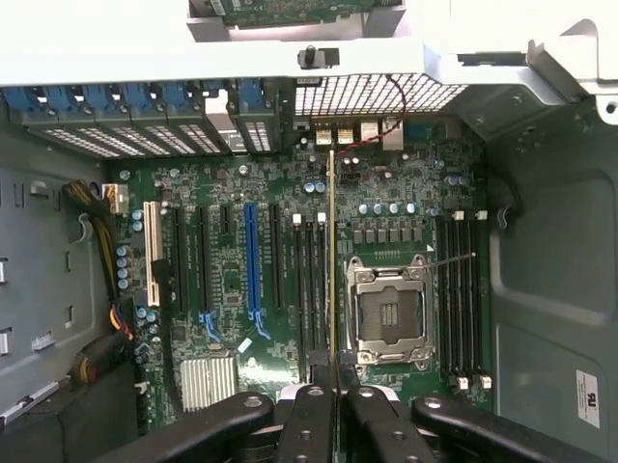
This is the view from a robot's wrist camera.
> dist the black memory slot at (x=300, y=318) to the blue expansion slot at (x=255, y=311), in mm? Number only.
40
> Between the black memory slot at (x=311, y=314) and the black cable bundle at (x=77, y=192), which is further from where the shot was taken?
black memory slot
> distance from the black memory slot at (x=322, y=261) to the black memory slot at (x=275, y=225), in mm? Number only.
51
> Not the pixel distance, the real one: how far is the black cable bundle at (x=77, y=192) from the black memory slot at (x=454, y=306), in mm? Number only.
307
